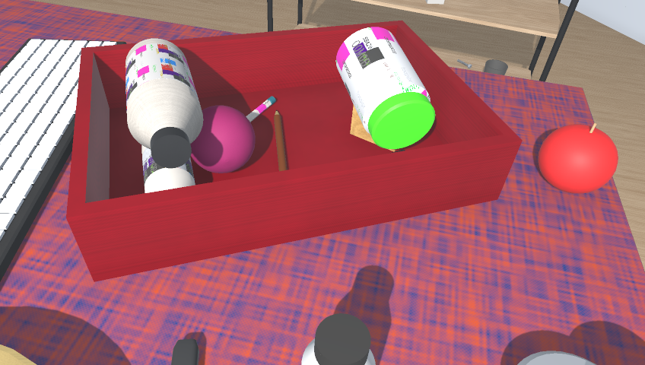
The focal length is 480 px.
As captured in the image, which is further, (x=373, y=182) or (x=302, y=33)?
(x=302, y=33)

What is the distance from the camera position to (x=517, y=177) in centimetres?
51.6

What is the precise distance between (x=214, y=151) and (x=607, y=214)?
389 millimetres

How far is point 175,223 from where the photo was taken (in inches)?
14.74

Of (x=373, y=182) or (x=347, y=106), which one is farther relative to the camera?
(x=347, y=106)

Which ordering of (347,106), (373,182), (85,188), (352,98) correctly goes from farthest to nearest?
1. (347,106)
2. (352,98)
3. (373,182)
4. (85,188)

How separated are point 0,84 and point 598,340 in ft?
2.176

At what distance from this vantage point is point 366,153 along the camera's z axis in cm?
52.8

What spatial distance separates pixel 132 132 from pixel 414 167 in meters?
0.241

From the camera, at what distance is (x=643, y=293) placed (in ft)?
1.352

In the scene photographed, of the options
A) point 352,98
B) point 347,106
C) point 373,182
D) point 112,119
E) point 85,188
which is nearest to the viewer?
point 85,188

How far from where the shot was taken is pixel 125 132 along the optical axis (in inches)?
20.91

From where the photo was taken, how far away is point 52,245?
41.4cm

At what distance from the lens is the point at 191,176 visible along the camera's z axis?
1.434ft

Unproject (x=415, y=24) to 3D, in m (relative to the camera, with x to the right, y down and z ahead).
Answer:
(0.478, -0.810, 2.480)

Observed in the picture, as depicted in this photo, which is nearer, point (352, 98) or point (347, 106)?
point (352, 98)

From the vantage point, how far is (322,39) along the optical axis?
0.588m

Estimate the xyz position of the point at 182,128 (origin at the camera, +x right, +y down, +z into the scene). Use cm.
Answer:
(-11.2, -4.3, 38.8)

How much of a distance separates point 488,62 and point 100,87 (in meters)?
1.237

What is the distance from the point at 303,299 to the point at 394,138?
17.1 cm

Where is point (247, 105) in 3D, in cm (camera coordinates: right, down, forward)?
(-9.1, -9.3, 58.4)

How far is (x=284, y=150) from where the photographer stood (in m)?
0.512

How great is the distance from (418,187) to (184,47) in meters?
0.306
